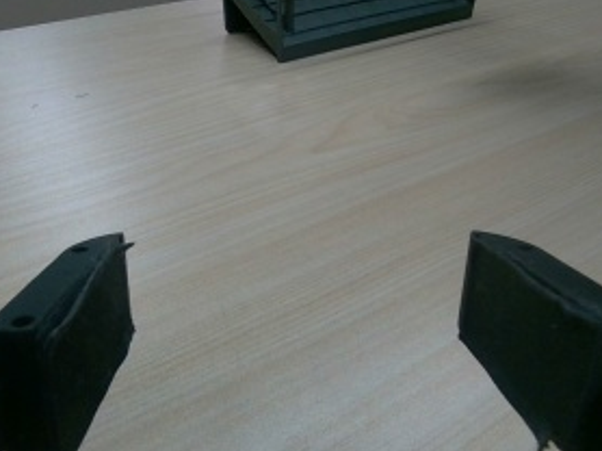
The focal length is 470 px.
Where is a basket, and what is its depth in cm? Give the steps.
Pixel: (349, 3)
Edges: (224, 14), (470, 14)
Size in the image = 470 − 224 = 246 px
Real size ≈ 26.2 cm
Distance from the camera = focal length × real size ÷ size in the image = 470 × 26.2 ÷ 246 = 50.1 cm
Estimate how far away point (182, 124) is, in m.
0.322
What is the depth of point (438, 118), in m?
0.328
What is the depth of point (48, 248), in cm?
22.6
